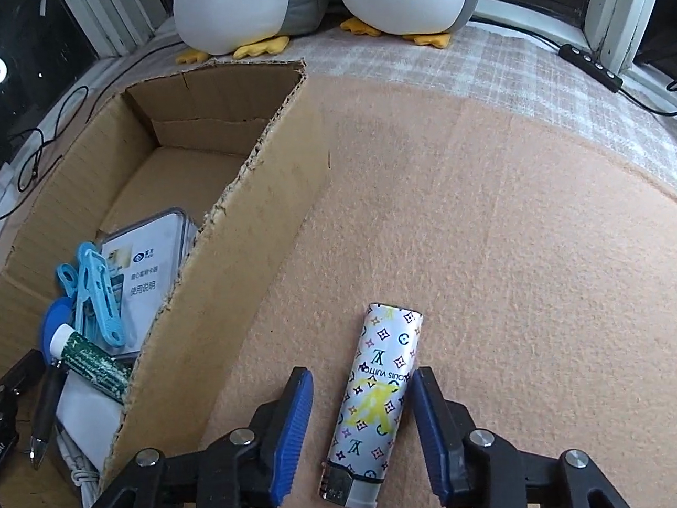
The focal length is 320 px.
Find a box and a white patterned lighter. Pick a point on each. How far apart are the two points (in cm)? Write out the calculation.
Box: at (233, 238), depth ≈ 9.6 cm
White patterned lighter: at (375, 406), depth ≈ 11.4 cm
Offset in the image plane ≈ 7.5 cm
Depth offset = 11.4 - 9.6 = 1.8 cm
Total distance = √(offset in the image plane² + depth offset²) = √(7.5² + 1.8²) = 7.7 cm
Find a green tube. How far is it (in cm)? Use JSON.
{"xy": [91, 359], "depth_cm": 9.6}
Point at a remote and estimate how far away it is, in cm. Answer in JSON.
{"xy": [590, 60], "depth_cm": 18.9}
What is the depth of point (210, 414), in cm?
12.3
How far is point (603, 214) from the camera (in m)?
0.143
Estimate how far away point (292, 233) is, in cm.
14.5
